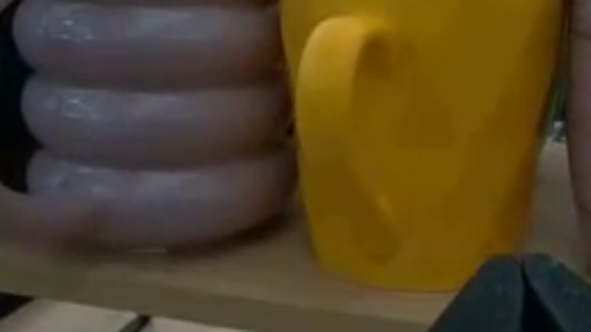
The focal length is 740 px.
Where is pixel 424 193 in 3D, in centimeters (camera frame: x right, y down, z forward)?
(3.6, 0.8, 20.7)

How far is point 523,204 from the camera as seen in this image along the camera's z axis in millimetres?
223

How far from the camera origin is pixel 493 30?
19.0 cm

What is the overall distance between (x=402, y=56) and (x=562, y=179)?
0.151 meters

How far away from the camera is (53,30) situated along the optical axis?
229 millimetres

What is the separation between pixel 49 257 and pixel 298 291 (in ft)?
0.265

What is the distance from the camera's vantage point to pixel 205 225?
24.0 cm

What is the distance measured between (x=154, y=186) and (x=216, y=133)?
24 mm

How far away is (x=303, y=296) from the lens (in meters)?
0.219

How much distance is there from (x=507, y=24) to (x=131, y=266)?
134mm

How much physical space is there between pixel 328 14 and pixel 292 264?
82 millimetres

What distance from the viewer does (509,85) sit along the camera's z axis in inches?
7.83

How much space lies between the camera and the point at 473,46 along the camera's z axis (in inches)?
7.47

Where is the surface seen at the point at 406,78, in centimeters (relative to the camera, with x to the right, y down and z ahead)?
(2.9, -2.3, 19.3)

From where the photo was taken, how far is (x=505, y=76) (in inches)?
7.74

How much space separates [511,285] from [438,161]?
0.376ft

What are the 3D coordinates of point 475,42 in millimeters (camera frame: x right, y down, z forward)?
(47, -32, 189)

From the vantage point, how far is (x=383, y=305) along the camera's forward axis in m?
0.213
